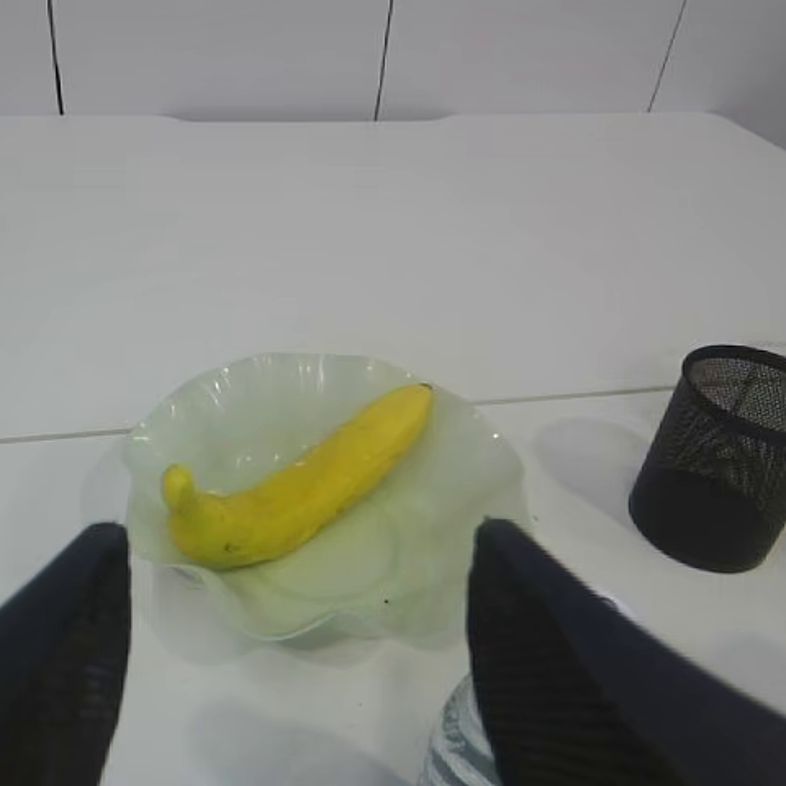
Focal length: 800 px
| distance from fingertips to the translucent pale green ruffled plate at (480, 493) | 0.351 m. |
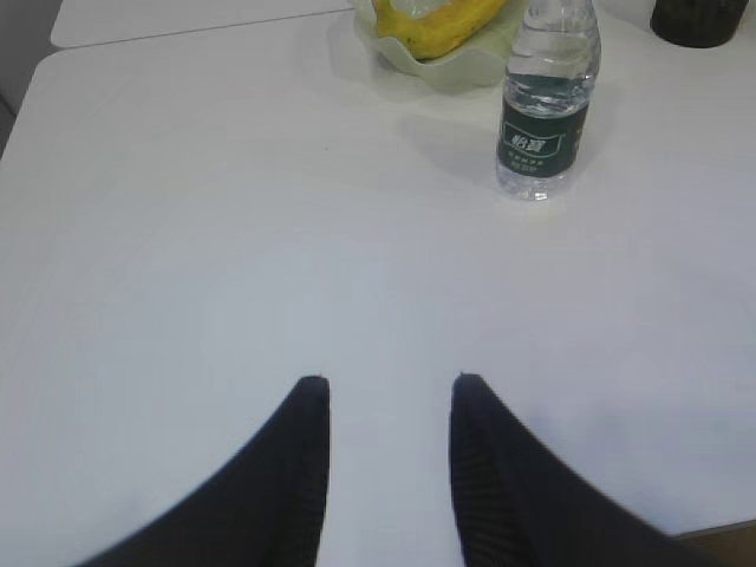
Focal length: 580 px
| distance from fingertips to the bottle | 0.322 m. |
